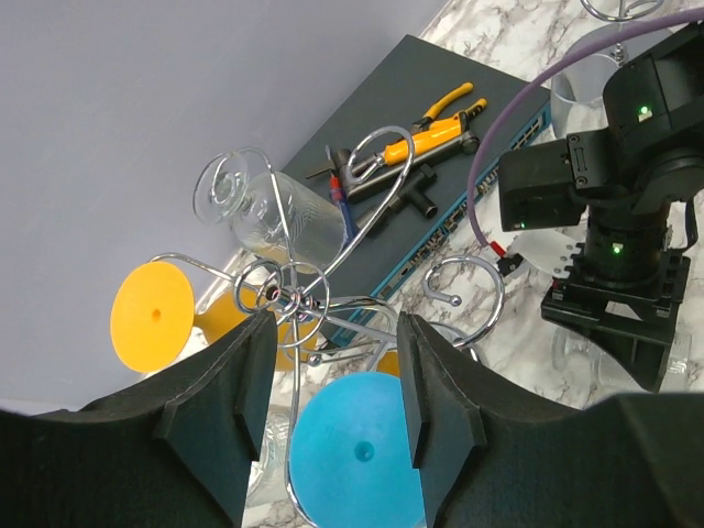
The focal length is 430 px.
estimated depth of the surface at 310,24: 631 mm
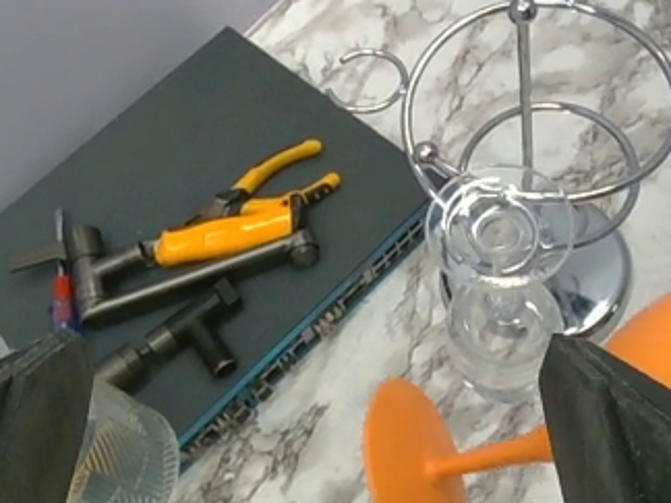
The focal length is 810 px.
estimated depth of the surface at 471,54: 767 mm
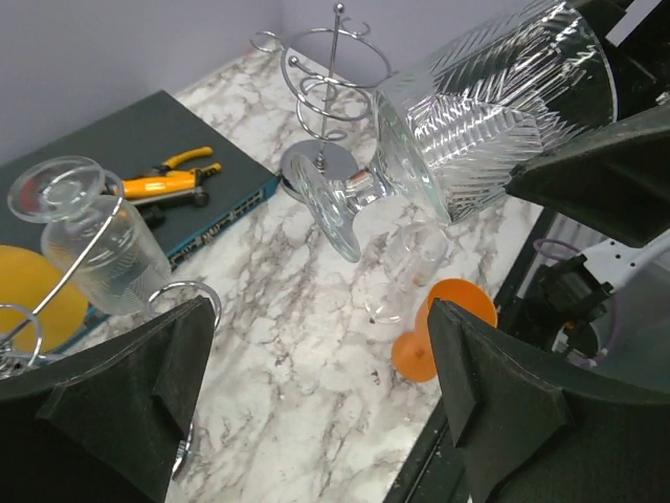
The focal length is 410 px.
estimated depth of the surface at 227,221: 651 mm
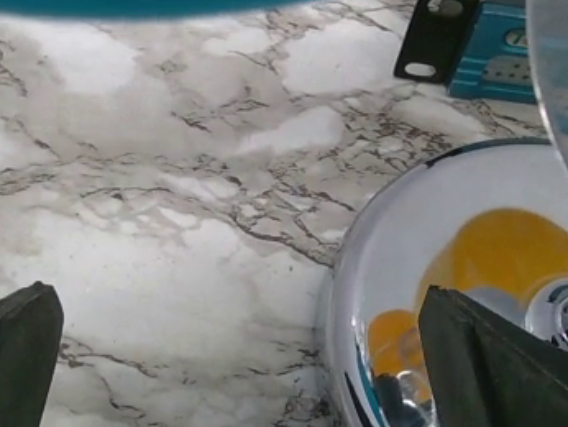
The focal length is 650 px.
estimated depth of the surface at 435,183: 209 mm
